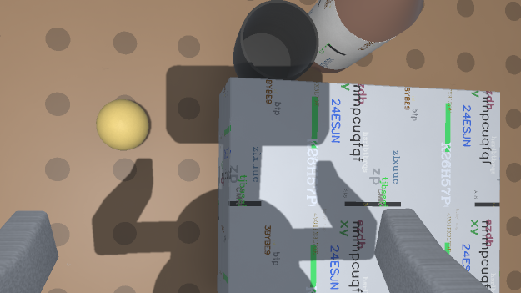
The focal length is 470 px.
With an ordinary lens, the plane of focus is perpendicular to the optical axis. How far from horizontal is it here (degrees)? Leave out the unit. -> 13
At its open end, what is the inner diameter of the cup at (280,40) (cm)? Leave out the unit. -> 5.7
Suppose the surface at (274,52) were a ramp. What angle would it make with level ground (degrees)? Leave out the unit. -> 0
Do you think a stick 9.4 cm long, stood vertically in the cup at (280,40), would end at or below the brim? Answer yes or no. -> no
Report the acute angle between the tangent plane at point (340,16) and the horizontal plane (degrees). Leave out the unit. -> 90
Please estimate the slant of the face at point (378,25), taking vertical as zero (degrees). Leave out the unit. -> 28
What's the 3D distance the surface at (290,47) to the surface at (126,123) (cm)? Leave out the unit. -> 15.9
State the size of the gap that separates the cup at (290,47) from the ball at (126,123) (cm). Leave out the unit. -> 8.4
